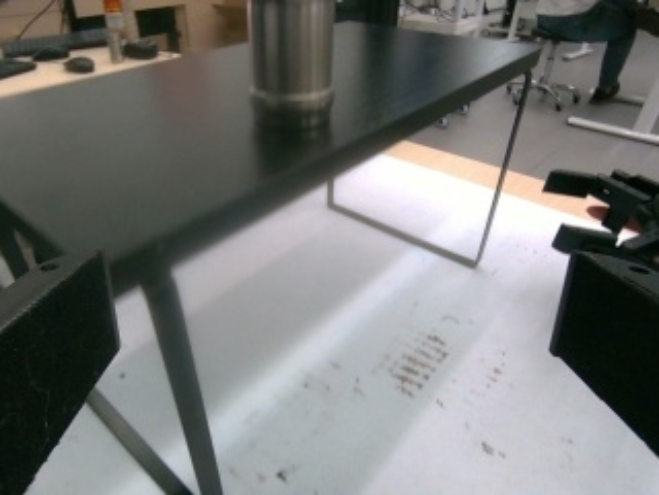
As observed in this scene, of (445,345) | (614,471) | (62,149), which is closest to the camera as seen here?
(62,149)

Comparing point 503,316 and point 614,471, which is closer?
point 614,471

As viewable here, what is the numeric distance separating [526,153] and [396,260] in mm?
2169

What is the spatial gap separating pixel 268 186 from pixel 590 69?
432.1cm

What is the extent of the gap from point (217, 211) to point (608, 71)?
351.6 centimetres

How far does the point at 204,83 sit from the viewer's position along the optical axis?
10.98 inches

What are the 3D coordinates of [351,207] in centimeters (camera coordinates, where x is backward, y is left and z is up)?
(-58.7, -2.6, 5.2)

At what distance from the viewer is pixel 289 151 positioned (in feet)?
0.638

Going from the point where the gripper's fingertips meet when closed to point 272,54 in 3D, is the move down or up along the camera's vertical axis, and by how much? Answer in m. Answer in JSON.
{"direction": "up", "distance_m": 0.093}

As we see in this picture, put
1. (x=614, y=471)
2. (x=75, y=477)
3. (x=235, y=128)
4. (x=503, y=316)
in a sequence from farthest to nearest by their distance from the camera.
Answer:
(x=503, y=316) > (x=614, y=471) > (x=75, y=477) > (x=235, y=128)

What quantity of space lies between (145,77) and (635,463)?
1.386 feet

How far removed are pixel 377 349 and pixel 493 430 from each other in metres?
0.105

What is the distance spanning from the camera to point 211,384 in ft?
1.149

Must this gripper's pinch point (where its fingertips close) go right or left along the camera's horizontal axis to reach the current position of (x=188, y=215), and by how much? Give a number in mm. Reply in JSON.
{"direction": "left", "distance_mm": 47}

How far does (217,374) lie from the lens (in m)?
0.358

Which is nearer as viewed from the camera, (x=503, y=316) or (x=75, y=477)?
(x=75, y=477)

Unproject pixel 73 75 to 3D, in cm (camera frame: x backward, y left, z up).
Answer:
(-117.6, 71.1, 47.8)

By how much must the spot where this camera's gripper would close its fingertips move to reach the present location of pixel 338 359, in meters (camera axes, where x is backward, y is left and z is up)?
(-0.266, -0.008, -0.087)

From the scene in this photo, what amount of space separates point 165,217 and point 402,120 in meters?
0.142

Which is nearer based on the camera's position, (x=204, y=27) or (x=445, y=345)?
(x=445, y=345)

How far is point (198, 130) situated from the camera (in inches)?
8.30

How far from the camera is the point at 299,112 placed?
0.684 feet

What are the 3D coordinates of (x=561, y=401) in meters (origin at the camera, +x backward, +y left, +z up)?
(-0.361, -0.178, -0.119)

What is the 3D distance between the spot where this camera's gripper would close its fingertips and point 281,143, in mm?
105

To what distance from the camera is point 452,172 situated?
2.360 feet

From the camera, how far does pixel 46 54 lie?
1.287m

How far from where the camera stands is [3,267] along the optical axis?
1.376 meters
